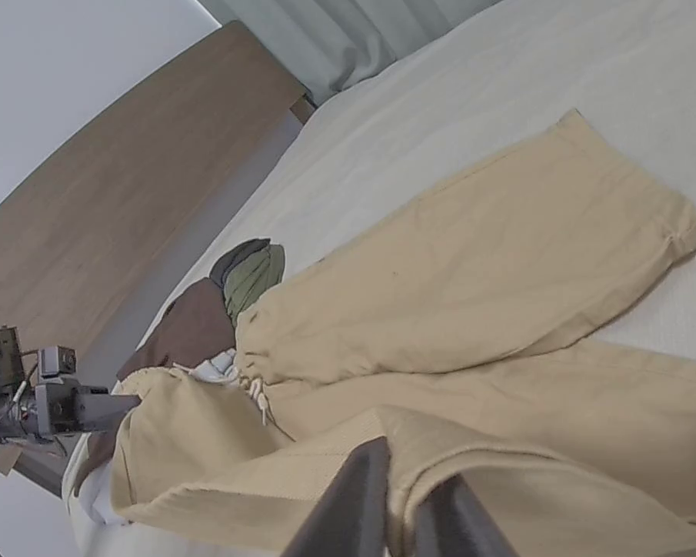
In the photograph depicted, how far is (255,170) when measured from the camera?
4.168 feet

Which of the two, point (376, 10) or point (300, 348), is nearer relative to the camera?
point (300, 348)

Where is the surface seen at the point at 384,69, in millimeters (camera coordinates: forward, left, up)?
(1241, -115, 707)

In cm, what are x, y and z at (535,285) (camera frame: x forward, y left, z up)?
(24.1, -12.1, -0.6)

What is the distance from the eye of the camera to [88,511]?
1.613ft

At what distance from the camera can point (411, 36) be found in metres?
1.118

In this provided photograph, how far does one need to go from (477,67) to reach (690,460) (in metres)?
0.706

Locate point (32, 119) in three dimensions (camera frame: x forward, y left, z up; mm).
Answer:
(928, 914, 422)

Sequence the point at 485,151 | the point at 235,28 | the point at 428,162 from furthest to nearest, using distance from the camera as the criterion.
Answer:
the point at 235,28
the point at 428,162
the point at 485,151

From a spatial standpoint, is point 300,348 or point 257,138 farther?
point 257,138

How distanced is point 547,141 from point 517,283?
18.4cm

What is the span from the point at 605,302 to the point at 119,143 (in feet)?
3.961

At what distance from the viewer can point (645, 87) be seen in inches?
11.69

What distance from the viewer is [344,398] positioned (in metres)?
0.308

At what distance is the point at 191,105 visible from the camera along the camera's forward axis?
115.8cm

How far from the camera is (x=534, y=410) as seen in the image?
201 mm

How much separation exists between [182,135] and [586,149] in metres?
1.142

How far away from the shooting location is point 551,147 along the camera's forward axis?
0.340m

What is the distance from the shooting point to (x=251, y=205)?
1045mm

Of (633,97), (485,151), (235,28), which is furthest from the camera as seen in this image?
(235,28)

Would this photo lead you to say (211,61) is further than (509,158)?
Yes

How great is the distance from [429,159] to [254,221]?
1.677 feet

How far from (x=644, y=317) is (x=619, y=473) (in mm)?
89
